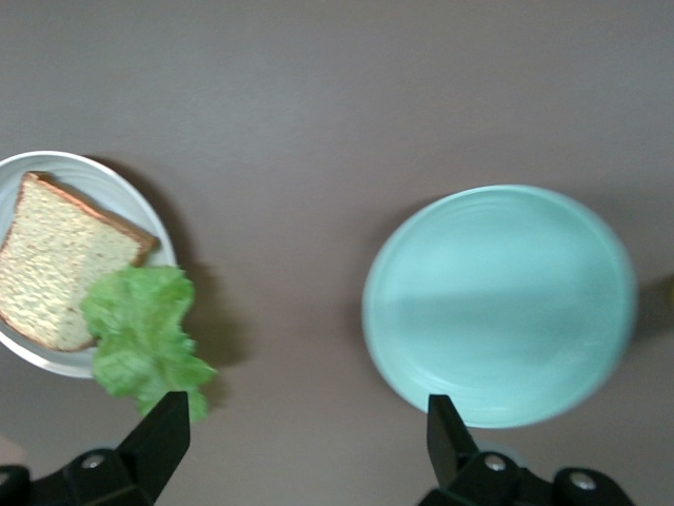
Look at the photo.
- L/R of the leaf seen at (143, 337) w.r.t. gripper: left
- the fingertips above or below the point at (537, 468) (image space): above
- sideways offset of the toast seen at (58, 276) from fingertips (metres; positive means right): -0.233
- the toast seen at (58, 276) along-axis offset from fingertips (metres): 0.194
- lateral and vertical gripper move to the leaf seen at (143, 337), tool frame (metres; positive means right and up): (-0.151, -0.029)
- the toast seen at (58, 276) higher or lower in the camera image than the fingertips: higher
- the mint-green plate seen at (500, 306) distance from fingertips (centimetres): 22.2
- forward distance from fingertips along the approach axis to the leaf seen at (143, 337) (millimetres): 173
